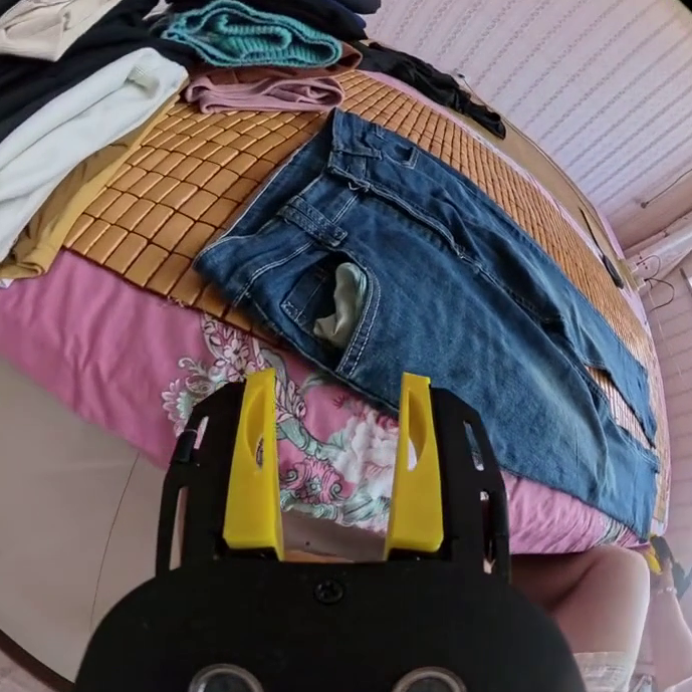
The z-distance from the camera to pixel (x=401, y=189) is 326 millimeters.
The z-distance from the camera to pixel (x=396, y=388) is 237 millimeters.
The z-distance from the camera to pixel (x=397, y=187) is 324 millimeters.
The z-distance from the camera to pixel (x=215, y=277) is 210 millimeters.
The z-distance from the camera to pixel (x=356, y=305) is 239 millimeters.
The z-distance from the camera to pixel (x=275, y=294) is 219 millimeters.
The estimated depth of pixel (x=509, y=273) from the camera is 363 millimeters.
